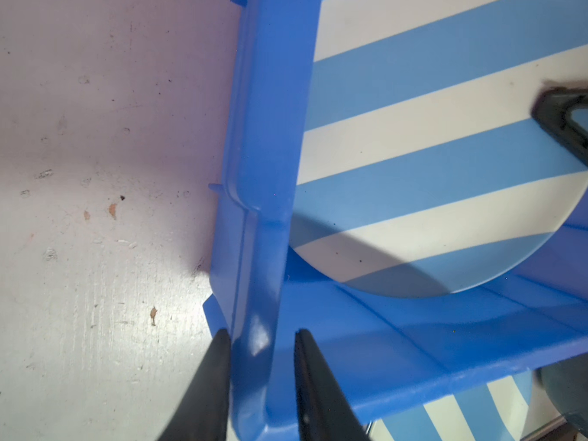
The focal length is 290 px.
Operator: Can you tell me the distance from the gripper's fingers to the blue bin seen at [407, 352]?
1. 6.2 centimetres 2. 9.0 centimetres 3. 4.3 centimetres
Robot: 2. 9.0 centimetres
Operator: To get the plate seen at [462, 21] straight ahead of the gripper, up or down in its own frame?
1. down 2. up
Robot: 2. up
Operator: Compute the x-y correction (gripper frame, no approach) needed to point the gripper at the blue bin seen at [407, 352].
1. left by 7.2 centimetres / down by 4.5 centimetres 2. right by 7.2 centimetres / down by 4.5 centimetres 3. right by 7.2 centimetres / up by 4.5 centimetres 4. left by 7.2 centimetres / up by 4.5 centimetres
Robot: 2. right by 7.2 centimetres / down by 4.5 centimetres
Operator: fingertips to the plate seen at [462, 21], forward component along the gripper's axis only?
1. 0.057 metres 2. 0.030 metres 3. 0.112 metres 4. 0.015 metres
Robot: 3. 0.112 metres
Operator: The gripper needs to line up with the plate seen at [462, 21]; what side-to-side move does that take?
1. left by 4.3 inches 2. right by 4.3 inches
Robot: 2. right by 4.3 inches
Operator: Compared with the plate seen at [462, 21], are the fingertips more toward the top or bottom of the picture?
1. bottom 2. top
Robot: 1. bottom
